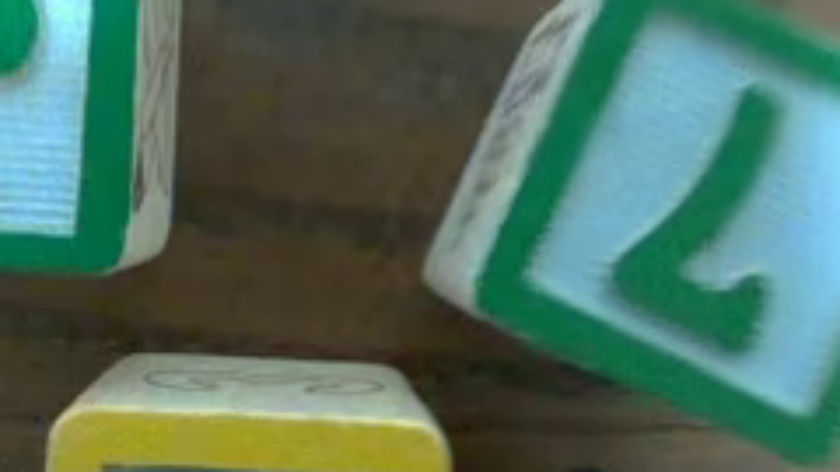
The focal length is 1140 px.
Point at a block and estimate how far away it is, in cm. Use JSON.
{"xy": [715, 166], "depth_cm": 8.4}
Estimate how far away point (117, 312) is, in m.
0.114
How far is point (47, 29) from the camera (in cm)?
8.5
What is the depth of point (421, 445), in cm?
8.2
